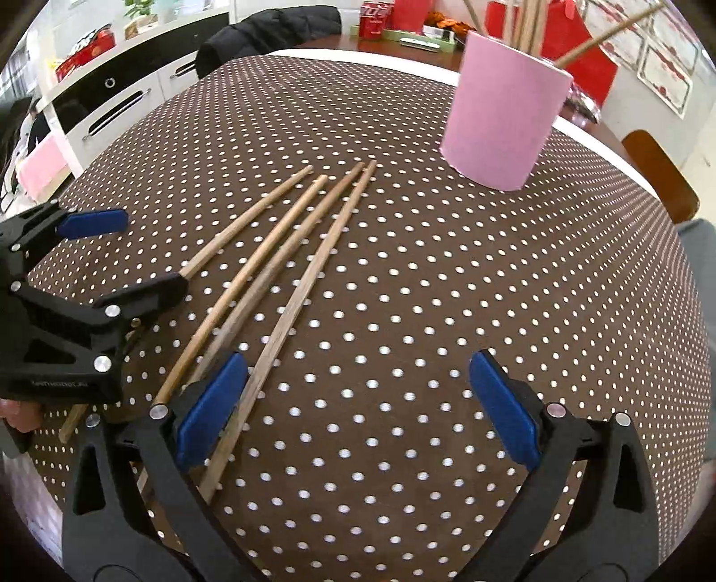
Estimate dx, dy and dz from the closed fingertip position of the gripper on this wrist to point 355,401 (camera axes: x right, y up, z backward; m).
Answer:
(-0.003, -0.017, 0.020)

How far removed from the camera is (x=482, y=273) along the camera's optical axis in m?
0.147

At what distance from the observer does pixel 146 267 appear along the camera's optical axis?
0.135 metres

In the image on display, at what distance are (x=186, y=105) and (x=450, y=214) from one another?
0.349m

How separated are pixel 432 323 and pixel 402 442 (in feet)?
0.193

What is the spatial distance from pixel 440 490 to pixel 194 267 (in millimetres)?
165

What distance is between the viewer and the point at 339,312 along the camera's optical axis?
0.131 metres

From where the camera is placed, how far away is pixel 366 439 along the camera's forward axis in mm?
100

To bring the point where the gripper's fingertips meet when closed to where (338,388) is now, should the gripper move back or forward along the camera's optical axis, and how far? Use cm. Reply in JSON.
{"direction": "back", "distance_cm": 1.8}

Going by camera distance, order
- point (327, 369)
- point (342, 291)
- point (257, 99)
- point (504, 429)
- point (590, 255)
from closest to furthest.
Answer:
point (504, 429)
point (327, 369)
point (342, 291)
point (590, 255)
point (257, 99)

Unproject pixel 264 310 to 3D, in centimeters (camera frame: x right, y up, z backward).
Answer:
(-4.6, -1.6, -12.8)

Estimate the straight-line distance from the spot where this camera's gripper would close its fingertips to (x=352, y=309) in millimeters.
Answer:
21

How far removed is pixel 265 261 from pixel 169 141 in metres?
0.204

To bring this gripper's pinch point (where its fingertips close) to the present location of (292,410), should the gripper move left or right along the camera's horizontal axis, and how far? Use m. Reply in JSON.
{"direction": "left", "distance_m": 0.029}

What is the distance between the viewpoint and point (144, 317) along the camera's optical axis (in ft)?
0.314

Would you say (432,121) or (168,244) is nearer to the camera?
(168,244)

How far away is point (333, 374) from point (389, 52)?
58.5 centimetres

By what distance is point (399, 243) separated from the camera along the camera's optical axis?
15.4cm

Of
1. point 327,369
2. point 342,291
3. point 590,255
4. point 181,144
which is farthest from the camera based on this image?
point 181,144

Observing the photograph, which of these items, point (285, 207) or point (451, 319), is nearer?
point (451, 319)

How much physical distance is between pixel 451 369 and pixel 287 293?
0.087 meters

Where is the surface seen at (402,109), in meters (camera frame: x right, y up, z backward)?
(0.044, 0.174, -0.249)

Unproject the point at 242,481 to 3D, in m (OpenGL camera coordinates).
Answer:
(-0.049, -0.086, -0.085)

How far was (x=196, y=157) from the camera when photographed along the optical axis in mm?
194

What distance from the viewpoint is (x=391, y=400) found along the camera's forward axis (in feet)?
0.361

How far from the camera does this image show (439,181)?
0.611 feet

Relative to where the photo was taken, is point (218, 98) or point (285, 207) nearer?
point (285, 207)
